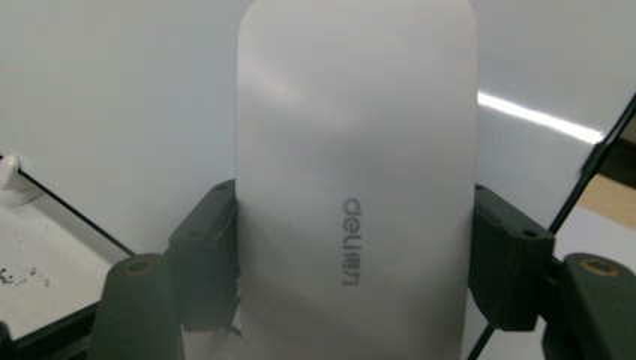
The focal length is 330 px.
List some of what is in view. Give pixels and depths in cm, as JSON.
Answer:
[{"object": "eraser", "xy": [356, 186], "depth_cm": 8.1}, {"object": "board", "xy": [113, 90], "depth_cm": 18.3}]

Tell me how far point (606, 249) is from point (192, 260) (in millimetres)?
338

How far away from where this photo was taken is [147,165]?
6.85 inches

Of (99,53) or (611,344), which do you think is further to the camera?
(99,53)

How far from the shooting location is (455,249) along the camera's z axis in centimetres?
8.3

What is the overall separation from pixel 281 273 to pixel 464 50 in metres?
0.072

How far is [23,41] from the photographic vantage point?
7.91 inches

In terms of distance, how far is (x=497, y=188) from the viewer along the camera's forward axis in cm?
12.9

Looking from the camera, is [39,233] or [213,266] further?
[39,233]

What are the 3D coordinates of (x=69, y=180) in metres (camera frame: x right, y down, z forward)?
(-0.147, 0.001, 0.193)

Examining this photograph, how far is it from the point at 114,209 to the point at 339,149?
159 millimetres

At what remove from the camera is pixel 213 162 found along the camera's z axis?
16.3cm

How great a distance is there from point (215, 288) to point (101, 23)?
0.194 metres

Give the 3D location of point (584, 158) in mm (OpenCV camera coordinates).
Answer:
(98, -8, 119)

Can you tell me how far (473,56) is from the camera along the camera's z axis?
0.257ft

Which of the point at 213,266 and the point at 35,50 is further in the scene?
the point at 35,50

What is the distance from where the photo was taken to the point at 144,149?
0.573 ft

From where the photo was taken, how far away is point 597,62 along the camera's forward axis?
0.119 metres
